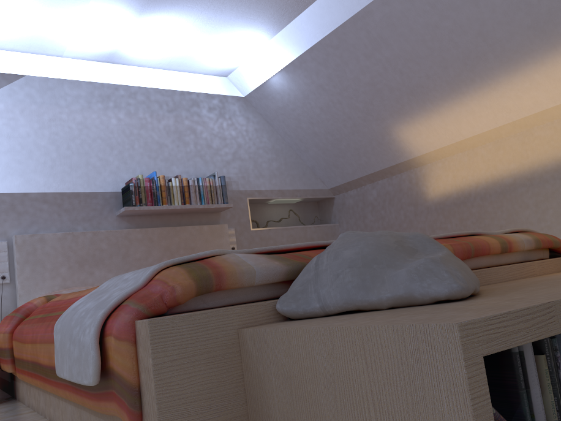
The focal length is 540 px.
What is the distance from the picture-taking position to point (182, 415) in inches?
45.9

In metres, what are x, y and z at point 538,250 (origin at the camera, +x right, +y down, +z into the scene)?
(1.07, 0.17, 2.23)

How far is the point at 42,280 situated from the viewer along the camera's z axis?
3.78 m

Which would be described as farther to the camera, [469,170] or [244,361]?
[469,170]

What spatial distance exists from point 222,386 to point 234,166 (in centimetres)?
379

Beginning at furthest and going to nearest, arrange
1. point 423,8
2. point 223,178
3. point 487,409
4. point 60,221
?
point 223,178 > point 60,221 > point 423,8 > point 487,409

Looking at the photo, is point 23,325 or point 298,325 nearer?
point 298,325

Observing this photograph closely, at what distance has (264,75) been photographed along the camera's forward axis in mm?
4768

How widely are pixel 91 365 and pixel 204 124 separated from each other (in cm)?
374

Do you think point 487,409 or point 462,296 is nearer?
point 487,409

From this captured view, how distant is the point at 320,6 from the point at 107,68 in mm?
1803

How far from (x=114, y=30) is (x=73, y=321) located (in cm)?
299

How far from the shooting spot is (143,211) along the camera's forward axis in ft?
13.8

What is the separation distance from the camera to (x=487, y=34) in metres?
3.39

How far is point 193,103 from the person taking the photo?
190 inches

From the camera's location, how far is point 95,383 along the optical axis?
50.4 inches

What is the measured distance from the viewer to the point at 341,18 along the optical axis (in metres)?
3.90

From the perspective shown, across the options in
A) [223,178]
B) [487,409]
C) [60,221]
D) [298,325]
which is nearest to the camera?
[487,409]

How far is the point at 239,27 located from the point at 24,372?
9.38 feet

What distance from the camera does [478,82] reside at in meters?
3.68

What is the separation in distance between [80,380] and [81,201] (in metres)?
2.99

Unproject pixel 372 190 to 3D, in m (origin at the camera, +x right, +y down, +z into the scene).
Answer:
(0.86, -0.18, 5.03)

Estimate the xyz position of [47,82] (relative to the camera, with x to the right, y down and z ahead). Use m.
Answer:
(-1.77, -0.97, 4.17)
